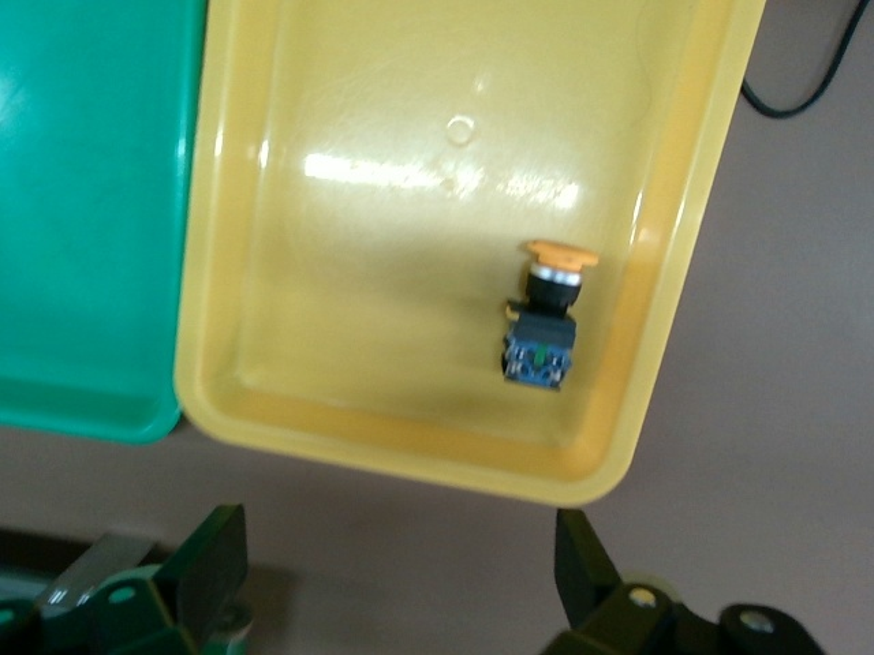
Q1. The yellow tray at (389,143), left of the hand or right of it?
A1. left

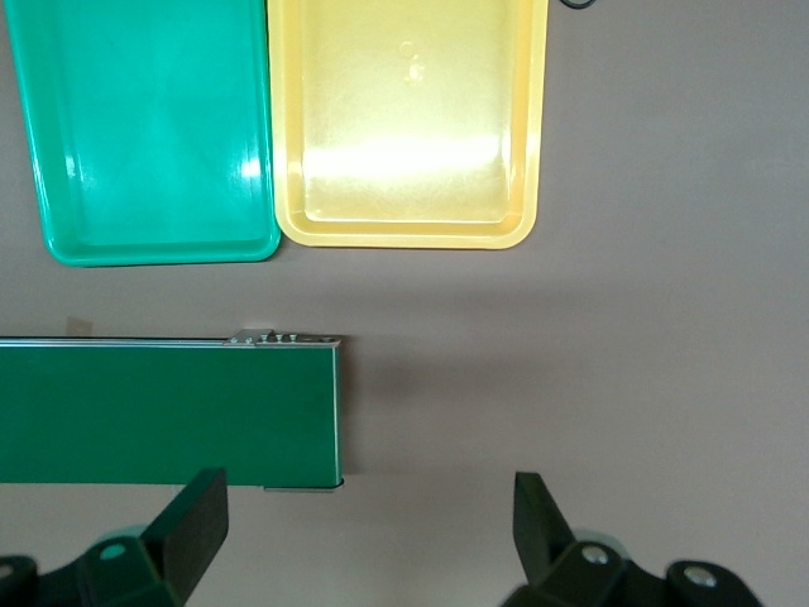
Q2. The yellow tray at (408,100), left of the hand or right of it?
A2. right

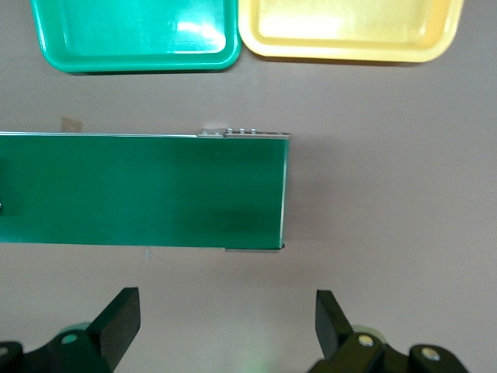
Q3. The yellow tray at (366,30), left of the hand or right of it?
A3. right

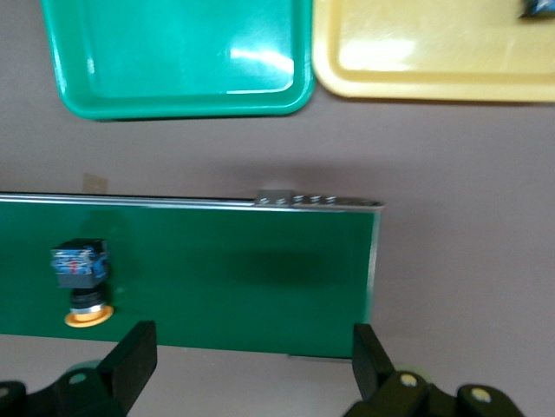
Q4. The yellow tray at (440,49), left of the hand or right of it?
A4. right

